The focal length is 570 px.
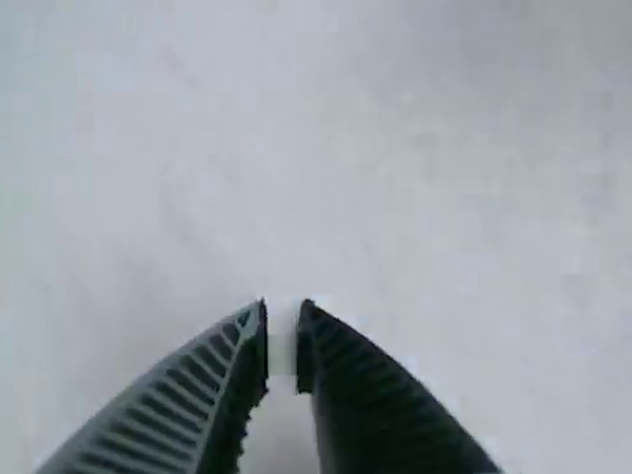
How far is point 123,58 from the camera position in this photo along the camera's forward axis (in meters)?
0.215

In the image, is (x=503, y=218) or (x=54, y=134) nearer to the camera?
(x=503, y=218)

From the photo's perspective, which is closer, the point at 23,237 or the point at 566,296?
the point at 566,296

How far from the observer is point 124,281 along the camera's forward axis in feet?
0.623

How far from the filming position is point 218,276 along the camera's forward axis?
17.7cm

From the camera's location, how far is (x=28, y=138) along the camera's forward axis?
0.736ft

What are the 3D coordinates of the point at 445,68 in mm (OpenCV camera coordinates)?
(37, -49, 165)

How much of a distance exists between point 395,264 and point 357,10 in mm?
84

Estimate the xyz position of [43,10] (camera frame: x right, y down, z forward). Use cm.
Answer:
(-11.7, -9.7, 24.0)

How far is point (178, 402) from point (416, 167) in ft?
0.310

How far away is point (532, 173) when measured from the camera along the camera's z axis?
0.491 ft

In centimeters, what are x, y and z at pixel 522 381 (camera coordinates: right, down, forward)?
(4.9, 3.4, 13.9)

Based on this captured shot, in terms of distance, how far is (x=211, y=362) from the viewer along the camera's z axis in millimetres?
109

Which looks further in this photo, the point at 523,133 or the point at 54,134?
the point at 54,134

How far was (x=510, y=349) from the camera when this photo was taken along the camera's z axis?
14.2 cm

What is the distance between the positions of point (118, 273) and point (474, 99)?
12.6cm

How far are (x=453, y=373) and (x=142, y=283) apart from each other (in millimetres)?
102

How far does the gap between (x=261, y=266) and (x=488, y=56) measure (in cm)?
8.9

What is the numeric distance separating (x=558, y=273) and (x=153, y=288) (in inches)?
4.71

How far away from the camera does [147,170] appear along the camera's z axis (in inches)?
7.78

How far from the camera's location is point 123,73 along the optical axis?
0.213 metres
